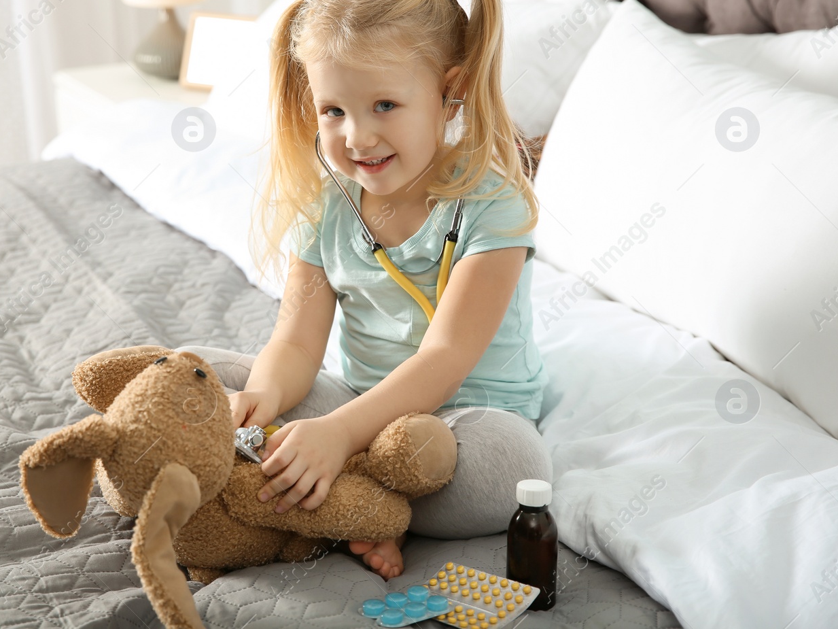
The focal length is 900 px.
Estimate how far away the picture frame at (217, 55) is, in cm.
247.9
